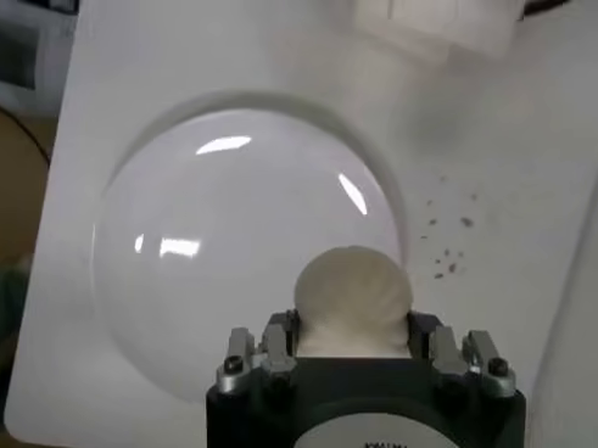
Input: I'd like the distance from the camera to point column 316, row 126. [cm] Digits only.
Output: 42.4
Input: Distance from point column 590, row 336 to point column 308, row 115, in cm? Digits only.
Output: 41.3
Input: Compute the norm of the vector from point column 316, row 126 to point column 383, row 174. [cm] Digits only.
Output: 9.0
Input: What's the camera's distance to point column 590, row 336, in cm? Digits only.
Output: 43.7
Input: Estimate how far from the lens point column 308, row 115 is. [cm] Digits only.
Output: 42.2
